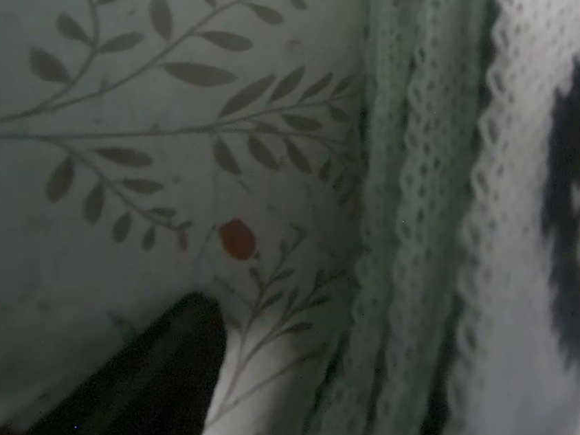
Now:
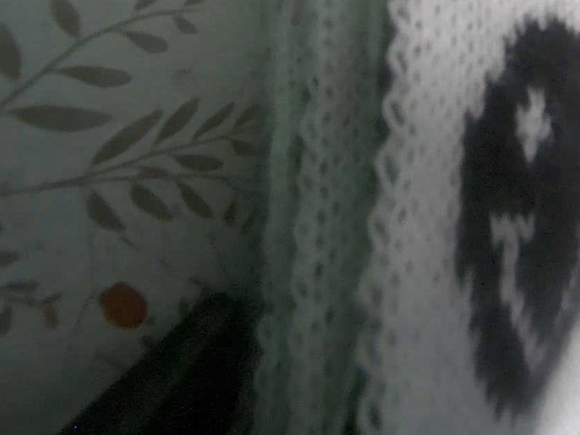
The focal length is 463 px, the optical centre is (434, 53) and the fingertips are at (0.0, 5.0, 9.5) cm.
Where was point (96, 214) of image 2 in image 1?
[221, 158]
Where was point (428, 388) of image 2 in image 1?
[514, 325]
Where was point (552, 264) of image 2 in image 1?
out of view
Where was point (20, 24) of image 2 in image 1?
out of view
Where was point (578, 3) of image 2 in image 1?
out of view
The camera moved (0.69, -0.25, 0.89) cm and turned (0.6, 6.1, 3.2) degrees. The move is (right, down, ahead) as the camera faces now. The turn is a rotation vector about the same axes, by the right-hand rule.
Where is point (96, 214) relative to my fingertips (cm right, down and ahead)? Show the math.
Match in image 1: (221, 158)
Lens distortion: small
Corrected for the turn = (221, 158) rotated by (-0.6, -6.1, -3.2) degrees = (164, 183)
Parallax in x = 164 - 96 = 68 px
Pixels from centre = 164 - 434 = -270 px
Depth = (focal length * move right - pixels from centre * move ahead) / parallax = (463 * 0.69 - (-270) * 0.89) / 68 = (319.47 - (-240.3)) / 68 = 559.77 / 68 = 8.2 cm
Right of the camera ≈ -6.0 cm
Down from the camera ≈ 2.7 cm
Offset = (right, down, depth) - fingertips = (-6.0, 2.7, 8.2) - (0.0, 5.0, 9.5) = (-6.0, -2.3, -1.3) cm
Between the fingers? no
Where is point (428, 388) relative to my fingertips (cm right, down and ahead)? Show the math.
Match in image 1: (514, 325)
Lens distortion: small
Corrected for the turn = (514, 325) rotated by (-0.6, -6.1, -3.2) degrees = (479, 324)
Parallax in y = 324 - 388 = -64 px
Pixels from centre = 324 - 53 = 271 px
Depth = (focal length * move down - pixels from centre * move ahead) / parallax = (463 * (-0.25) - 271 * 0.89) / (-64) = (-115.75 - 241.19) / (-64) = -356.94 / (-64) = 5.6 cm
Right of the camera ≈ -0.1 cm
Down from the camera ≈ 3.8 cm
Offset = (right, down, depth) - fingertips = (-0.1, 3.8, 5.6) - (0.0, 5.0, 9.5) = (-0.1, -1.2, -3.9) cm
Between the fingers? no
